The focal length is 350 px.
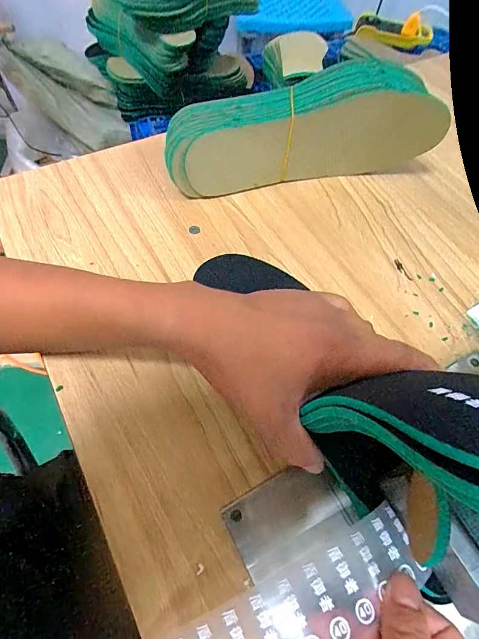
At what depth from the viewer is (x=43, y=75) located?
4.480 feet

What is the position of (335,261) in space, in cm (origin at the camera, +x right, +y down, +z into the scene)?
(9.1, -5.5, 33.1)

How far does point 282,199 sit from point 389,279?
0.438 ft

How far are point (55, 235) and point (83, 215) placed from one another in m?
0.03

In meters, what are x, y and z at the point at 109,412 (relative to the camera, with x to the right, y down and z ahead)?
(-0.094, 0.067, 0.253)

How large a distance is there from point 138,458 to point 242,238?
21.0 cm

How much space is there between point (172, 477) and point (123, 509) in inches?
1.39

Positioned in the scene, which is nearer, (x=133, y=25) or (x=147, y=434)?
(x=147, y=434)

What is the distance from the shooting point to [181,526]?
22.5 cm

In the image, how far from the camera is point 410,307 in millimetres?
311

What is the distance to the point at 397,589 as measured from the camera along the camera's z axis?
0.600ft

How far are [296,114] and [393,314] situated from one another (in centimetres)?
19.7

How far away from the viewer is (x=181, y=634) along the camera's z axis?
187mm

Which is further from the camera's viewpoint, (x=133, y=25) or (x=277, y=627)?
(x=133, y=25)

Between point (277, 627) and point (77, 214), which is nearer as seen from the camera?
point (277, 627)

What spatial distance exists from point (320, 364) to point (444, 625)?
14.5 cm

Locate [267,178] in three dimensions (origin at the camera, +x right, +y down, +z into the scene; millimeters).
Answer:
(29, -145, 361)

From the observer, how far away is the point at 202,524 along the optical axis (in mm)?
224

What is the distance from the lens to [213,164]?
331 mm

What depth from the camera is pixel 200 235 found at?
1.107 ft

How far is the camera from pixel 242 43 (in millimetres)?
1087

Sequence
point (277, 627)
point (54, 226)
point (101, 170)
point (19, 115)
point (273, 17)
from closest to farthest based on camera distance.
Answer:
point (277, 627)
point (54, 226)
point (101, 170)
point (273, 17)
point (19, 115)

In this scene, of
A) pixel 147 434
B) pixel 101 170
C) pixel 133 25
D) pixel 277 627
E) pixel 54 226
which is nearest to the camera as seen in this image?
pixel 277 627
